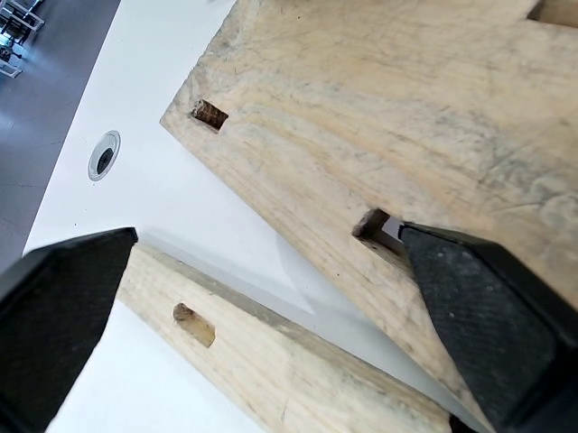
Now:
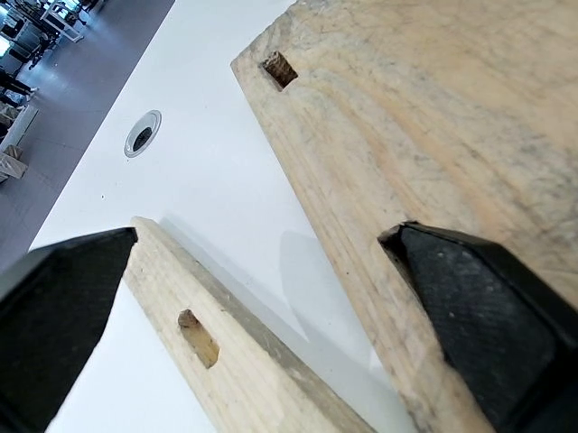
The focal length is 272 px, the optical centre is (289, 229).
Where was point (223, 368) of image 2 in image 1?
[221, 342]
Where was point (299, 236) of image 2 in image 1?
hidden
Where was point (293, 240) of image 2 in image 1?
hidden
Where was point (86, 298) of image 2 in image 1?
on the gripper
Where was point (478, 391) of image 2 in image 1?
on the gripper
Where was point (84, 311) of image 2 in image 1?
on the gripper
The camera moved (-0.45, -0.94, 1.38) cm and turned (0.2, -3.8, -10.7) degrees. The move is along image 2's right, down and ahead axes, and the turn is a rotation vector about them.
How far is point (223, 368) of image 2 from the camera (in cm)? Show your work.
In image 1: (221, 342)
Lens distortion: small
Without the rotation = (221, 342) rotated by (-0.2, 3.8, 10.7) degrees = (220, 329)
Shift in y = 329 - 368 = -39 px
Pixels from centre = 329 - 229 = 100 px
Depth = (focal length × move down - pixels from centre × move ahead) / shift = (272 × (-0.94) - 100 × 1.38) / (-39) = (-255.68 - 138) / (-39) = -393.68 / (-39) = 10.1 cm
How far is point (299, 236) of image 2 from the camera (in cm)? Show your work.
In image 1: hidden, so can't triangulate
Depth by eye ≈ 13.2 cm
